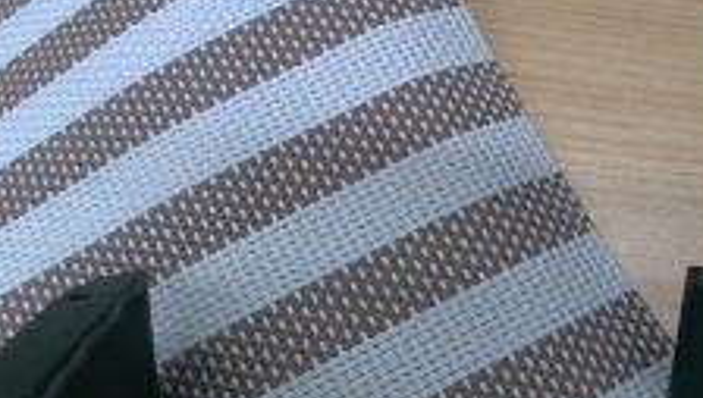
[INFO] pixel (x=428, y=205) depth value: 12.7 centimeters
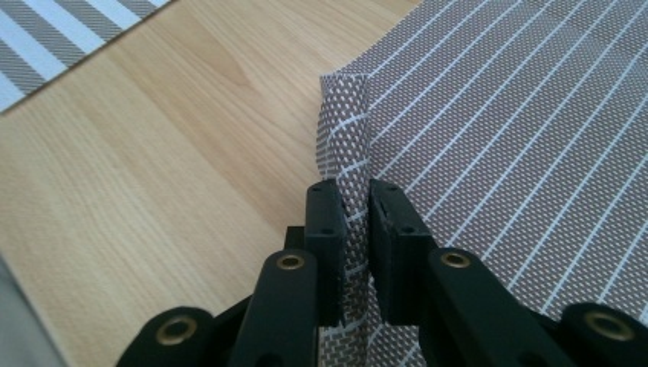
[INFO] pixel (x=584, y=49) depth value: 16.9 centimeters
